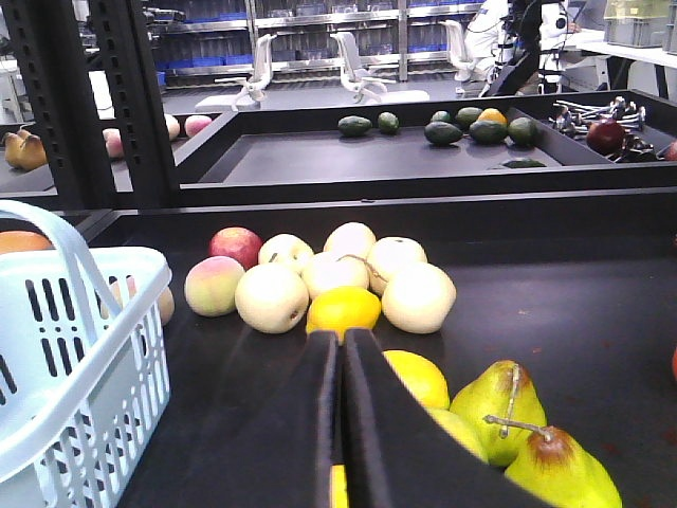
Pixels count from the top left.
What distance separates the spot at (651, 288) from the camera in centimetres? Answer in JSON.
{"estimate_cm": 66.4}

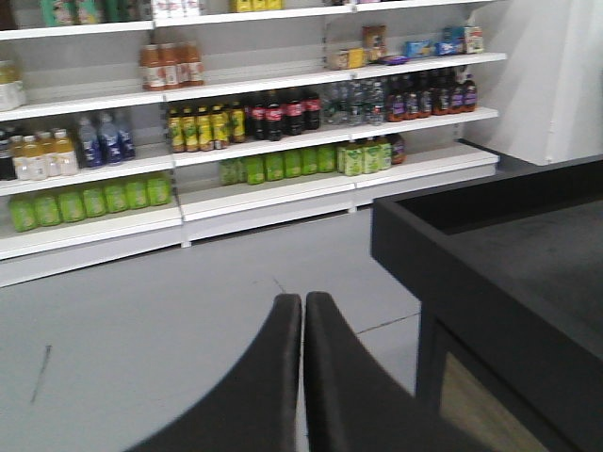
What distance separates the spot at (29, 334) from the camera in centimetres? Answer in JSON.
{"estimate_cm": 173.8}

